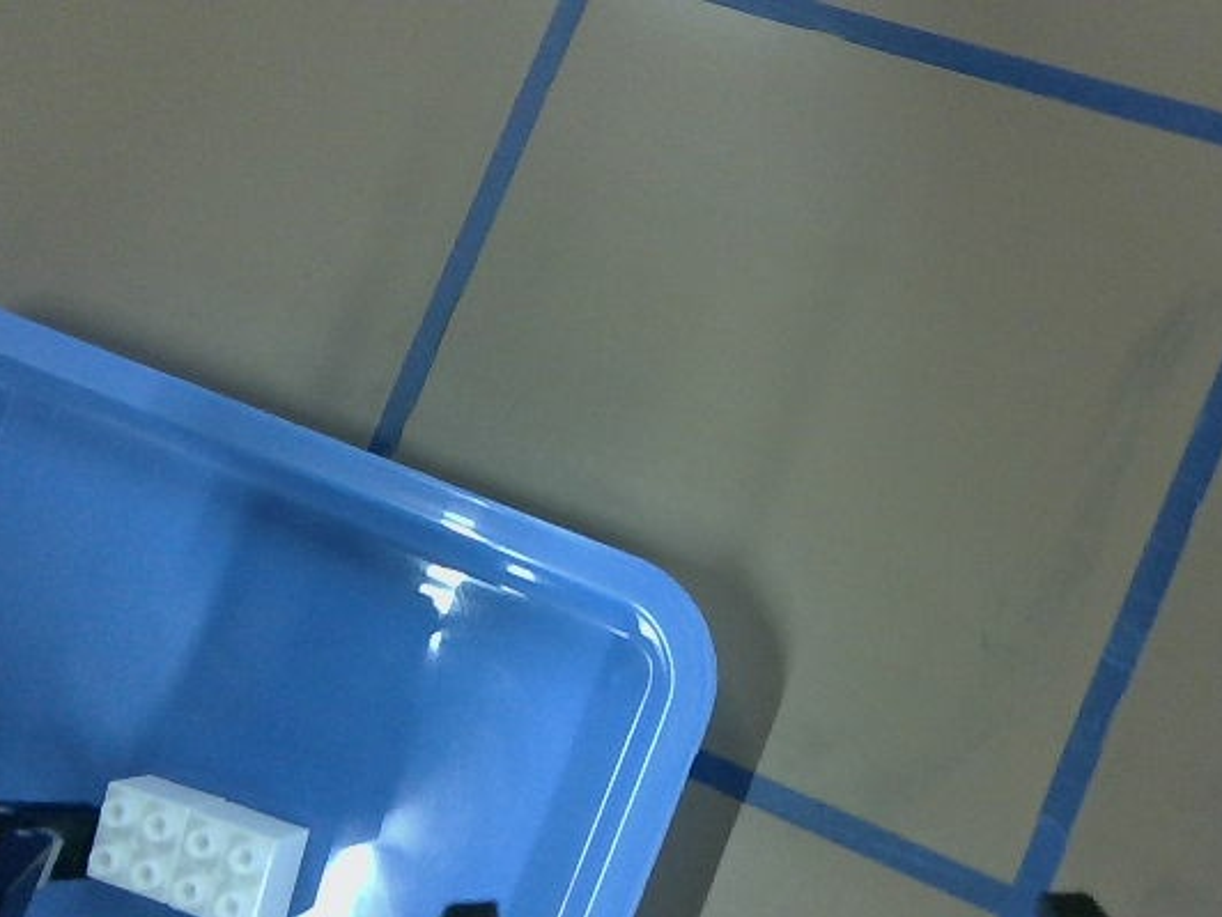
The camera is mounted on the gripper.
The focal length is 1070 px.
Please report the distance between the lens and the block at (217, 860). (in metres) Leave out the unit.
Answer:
0.340
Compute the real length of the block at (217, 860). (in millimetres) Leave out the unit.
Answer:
66
